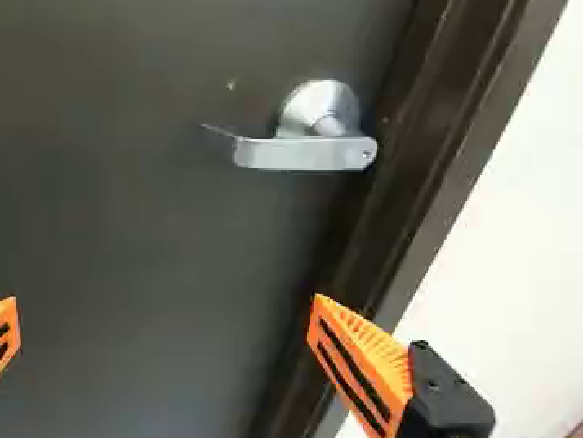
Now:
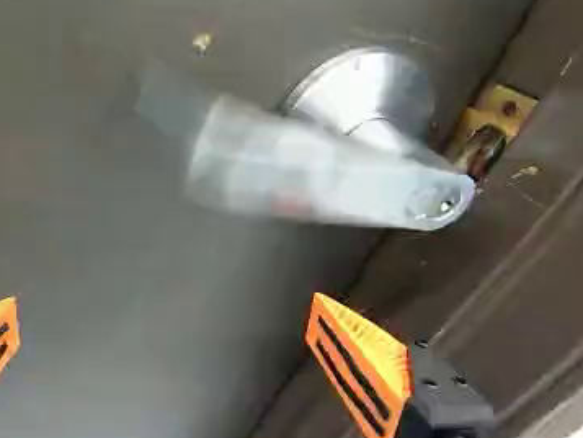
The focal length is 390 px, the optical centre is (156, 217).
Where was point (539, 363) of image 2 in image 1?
[408, 210]
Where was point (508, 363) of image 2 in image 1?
[396, 216]
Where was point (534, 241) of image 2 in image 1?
[395, 151]
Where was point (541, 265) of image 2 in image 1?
[400, 163]
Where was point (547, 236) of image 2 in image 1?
[400, 147]
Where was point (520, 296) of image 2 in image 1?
[395, 181]
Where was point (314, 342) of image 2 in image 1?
on the gripper
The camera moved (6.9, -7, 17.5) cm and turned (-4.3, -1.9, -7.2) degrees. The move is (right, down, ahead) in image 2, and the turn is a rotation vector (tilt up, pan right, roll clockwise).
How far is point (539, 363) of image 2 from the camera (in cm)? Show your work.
Match in image 1: (408, 210)
Lens distortion: too large to triangulate
Estimated depth: about 17.6 cm
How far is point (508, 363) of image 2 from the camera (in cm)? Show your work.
Match in image 1: (396, 216)
Lens distortion: small
With the camera's turn undone = (396, 216) rotated by (4.3, 1.9, 7.2) degrees = (414, 218)
Disparity in y = 218 - 363 = -145 px
Pixels from centre = 218 - 217 = 1 px
Depth = (focal length * move down - pixels from centre * move ahead) / disparity = (390 * (-7) - 1 * 17.5) / (-145) = (-2730 - 17.5) / (-145) = -2747.5 / (-145) = 18.9 cm
